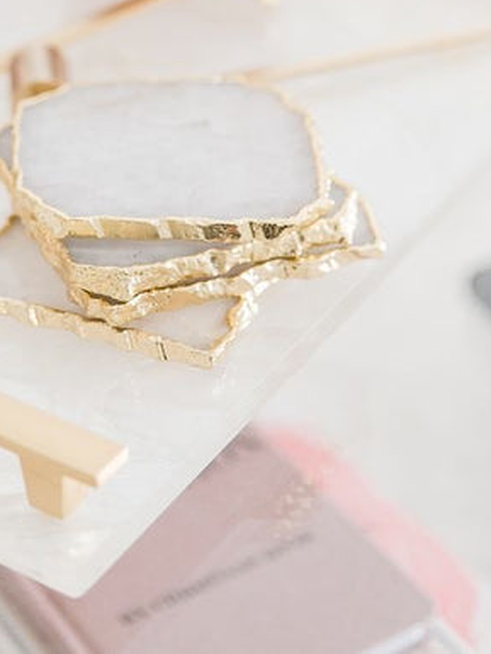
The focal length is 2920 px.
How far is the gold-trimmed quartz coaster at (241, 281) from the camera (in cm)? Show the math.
Endpoints: (87, 317), (361, 199)
True span ≈ 9.6 cm
Span in the image = √((361 - 87)² + (317 - 199)²) = 298 px
Distance = focal length × true span / span in the image = 2920 × 9.6 / 298 = 94.1 cm
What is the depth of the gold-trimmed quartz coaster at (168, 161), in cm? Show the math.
Endpoints: (10, 163), (321, 163)
True span ≈ 10.3 cm
Span in the image = 321 - 10 = 311 px
Distance = focal length × true span / span in the image = 2920 × 10.3 / 311 = 96.7 cm
